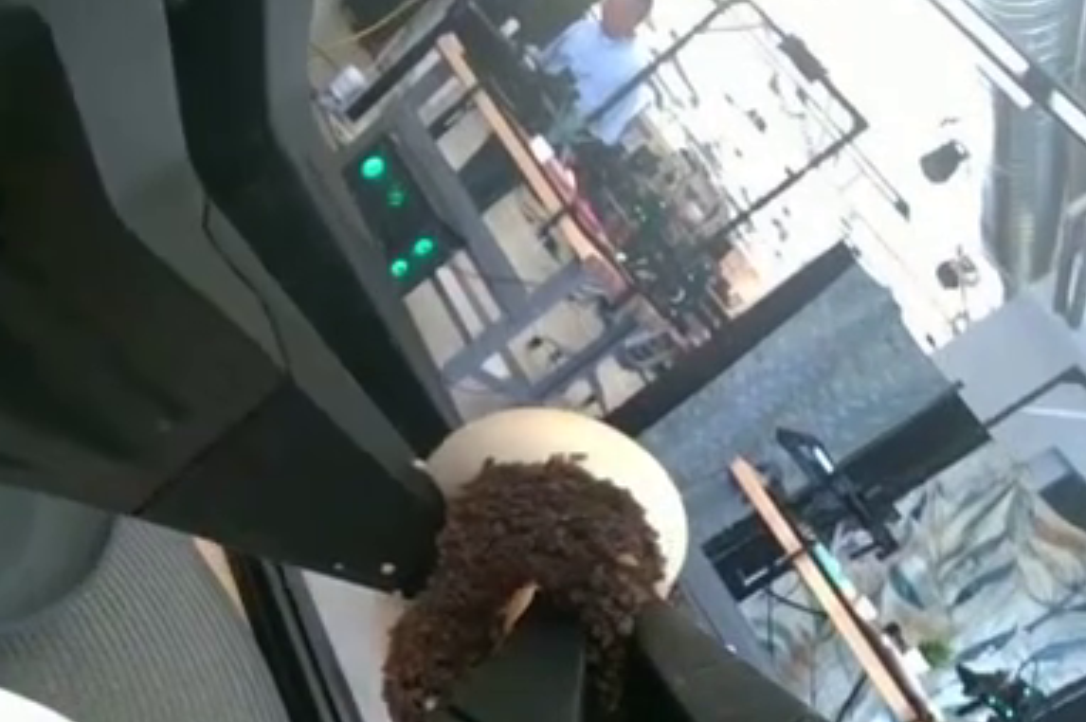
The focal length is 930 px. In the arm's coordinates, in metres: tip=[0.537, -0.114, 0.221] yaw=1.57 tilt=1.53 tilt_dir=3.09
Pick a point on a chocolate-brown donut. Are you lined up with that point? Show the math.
Chocolate-brown donut: pixel (533, 578)
Going straight down, the gripper lands at: (585, 642)
Error right in the image: about -0.010 m
Error up in the image: about 0.001 m
Image right, in the arm's axes = (cos(yaw), sin(yaw)) = (cos(1.57), sin(1.57)) = (0.001, 1.000)
Image up, in the arm's axes = (-sin(yaw), cos(yaw)) = (-1.000, 0.001)
Move = error right * image right + error up * image up = -0.010 * (0.001, 1.000) + 0.001 * (-1.000, 0.001) = (-0.001, -0.010) m
Goal = tip + move = (0.537, -0.114) + (-0.001, -0.010) = (0.536, -0.124) m
Length of the move = sqrt((-0.001)^2 + (-0.010)^2) = 0.010 m
Lined up (within 0.02 m)? 0.010 < 0.02, so yes
